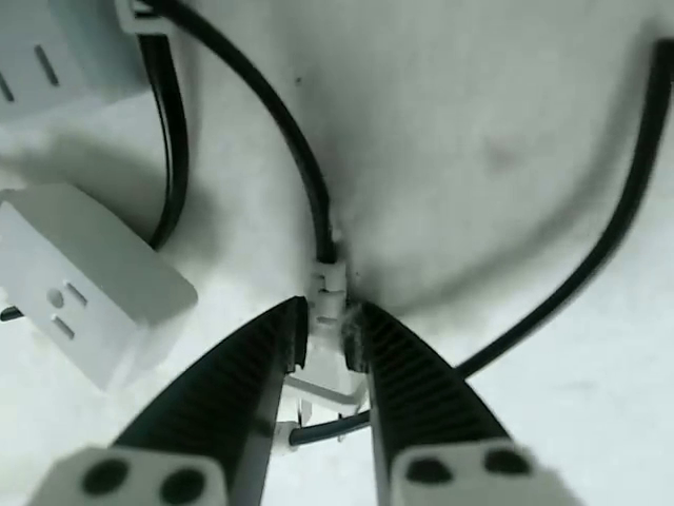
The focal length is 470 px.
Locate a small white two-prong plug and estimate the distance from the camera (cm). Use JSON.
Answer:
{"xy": [329, 306], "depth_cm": 11.6}

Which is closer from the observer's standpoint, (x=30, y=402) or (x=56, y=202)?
(x=56, y=202)

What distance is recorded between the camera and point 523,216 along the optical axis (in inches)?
3.96

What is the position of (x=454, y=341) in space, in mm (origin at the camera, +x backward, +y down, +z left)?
(-121, 22, -28)

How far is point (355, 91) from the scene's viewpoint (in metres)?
0.096

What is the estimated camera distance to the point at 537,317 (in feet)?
0.337

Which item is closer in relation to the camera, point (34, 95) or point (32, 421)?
point (34, 95)

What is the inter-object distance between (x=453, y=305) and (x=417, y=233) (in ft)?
0.069

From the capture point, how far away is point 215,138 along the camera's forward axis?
0.362 feet

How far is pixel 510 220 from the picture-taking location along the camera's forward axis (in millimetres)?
102

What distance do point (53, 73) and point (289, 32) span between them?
0.046 meters

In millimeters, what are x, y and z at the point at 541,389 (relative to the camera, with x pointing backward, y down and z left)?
(-120, 34, -49)

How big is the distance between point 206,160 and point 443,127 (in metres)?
0.056

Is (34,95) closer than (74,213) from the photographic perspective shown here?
Yes

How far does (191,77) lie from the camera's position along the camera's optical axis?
105 mm

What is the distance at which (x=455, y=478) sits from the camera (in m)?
0.072

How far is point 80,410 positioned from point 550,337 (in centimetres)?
17.3

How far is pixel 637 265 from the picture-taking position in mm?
99
